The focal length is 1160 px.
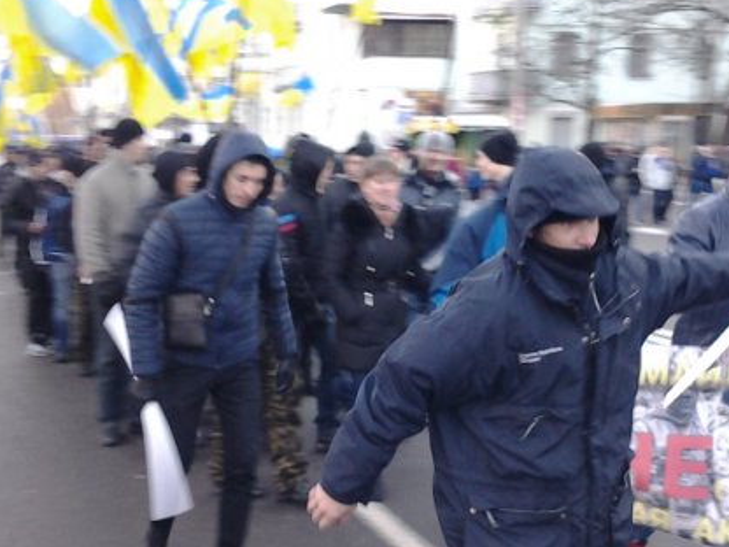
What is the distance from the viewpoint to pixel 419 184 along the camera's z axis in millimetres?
8284

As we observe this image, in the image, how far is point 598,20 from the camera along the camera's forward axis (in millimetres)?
35379

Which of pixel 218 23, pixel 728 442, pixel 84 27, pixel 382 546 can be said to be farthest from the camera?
pixel 218 23

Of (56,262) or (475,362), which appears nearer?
(475,362)

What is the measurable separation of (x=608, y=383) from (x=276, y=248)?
92.6 inches

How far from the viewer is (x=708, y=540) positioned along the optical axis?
4117 millimetres

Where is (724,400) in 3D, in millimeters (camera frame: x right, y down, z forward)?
(1332, 469, 4178)

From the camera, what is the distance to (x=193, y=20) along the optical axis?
16856mm

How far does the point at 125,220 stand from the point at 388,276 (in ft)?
7.73

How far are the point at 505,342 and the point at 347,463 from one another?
1.68 ft

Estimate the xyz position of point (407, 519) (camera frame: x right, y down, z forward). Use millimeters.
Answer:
(209, 1205, 5615)

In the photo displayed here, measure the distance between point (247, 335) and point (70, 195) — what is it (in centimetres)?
567

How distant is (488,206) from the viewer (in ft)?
18.6

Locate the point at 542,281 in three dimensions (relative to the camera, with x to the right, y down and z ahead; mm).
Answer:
(429, 19, 2770)

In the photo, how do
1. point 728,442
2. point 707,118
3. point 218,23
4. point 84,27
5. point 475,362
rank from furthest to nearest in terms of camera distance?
point 707,118, point 218,23, point 84,27, point 728,442, point 475,362

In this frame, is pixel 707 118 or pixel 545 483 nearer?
pixel 545 483

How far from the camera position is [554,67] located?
127 feet

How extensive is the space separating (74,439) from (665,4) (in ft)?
80.9

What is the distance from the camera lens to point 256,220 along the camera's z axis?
4757 millimetres

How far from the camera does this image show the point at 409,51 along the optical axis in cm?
5408

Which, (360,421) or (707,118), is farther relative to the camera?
(707,118)

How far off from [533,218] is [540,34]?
37.6 metres

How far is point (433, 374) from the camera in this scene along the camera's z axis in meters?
2.76
